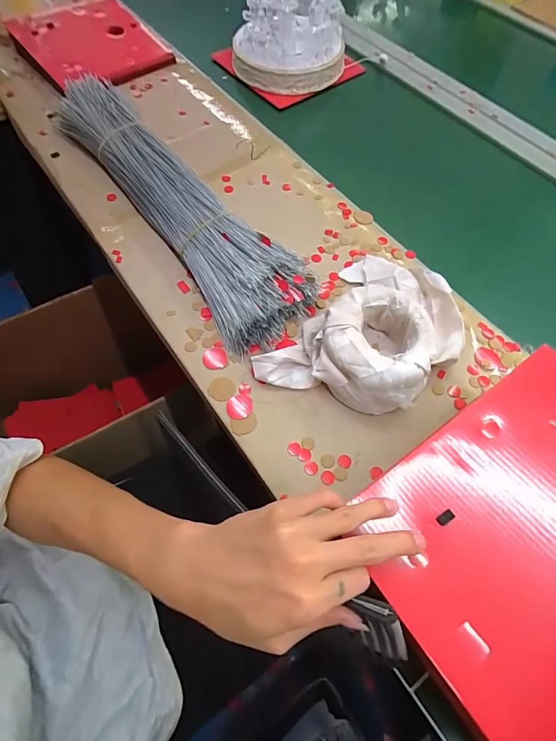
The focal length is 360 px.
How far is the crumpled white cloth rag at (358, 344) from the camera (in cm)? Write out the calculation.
Edges: (296, 390), (423, 266)
True size ≈ 19.9 cm
Size in the image = √((423 − 296)² + (390 − 266)²) = 177 px
Depth = focal length × true size / size in the image = 360 × 19.9 / 177 = 40.5 cm
